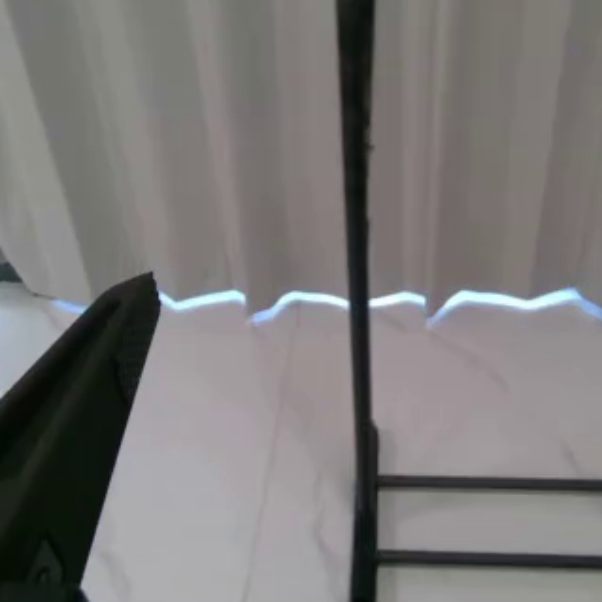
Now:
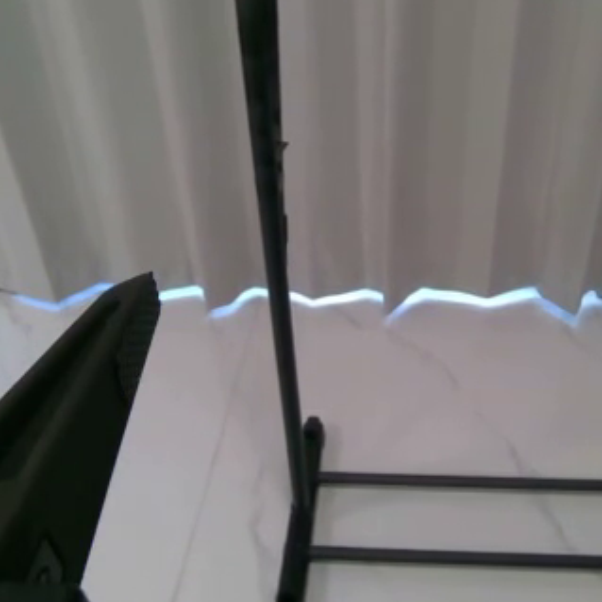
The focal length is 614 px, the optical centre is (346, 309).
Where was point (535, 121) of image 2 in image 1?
[581, 123]
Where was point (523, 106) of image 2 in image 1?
[570, 108]
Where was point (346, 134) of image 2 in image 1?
[391, 137]
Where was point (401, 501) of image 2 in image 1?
[462, 503]
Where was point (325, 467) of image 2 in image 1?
[383, 470]
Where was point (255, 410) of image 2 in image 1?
[306, 413]
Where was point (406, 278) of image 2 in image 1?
[450, 280]
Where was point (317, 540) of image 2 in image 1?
[383, 544]
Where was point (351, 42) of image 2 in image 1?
[400, 45]
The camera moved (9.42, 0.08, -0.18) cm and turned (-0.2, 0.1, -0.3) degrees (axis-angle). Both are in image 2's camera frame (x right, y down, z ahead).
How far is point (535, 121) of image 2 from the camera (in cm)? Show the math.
Same point in image 1: (581, 123)
Lens distortion: small
With the camera's turn undone = (581, 123) rotated by (0.2, -0.1, 0.3) degrees = (581, 122)
Shift in x = 581 - 535 = 46 px
Pixels from centre = 581 - 346 = 235 px
Depth = (focal length × move right - pixels from centre × move ahead) / shift = (614 × 9.42 - 235 × (-0.18)) / 46 = (5783.88 - (-42.3)) / 46 = 5826.18 / 46 = 126.7 cm
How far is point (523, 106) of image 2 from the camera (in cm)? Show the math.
Same point in image 1: (570, 108)
Lens distortion: small
With the camera's turn undone = (570, 108) rotated by (0.2, -0.1, 0.3) degrees = (570, 107)
Shift in x = 570 - 523 = 47 px
Pixels from centre = 570 - 346 = 224 px
Depth = (focal length × move right - pixels from centre × move ahead) / shift = (614 × 9.42 - 224 × (-0.18)) / 47 = (5783.88 - (-40.32)) / 47 = 5824.2 / 47 = 123.9 cm
